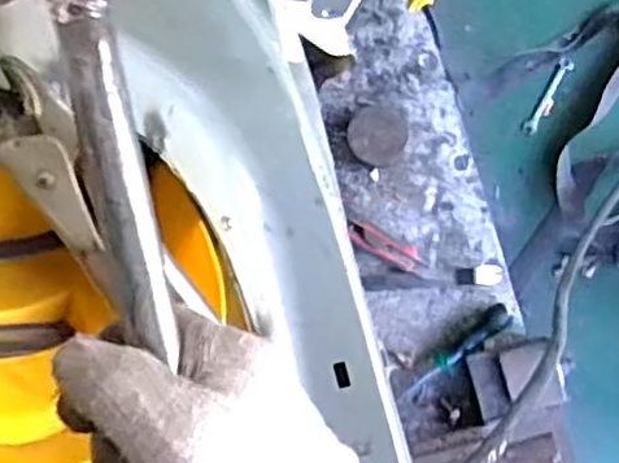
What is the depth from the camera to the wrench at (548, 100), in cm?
162.0
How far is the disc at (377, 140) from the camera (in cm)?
111.4
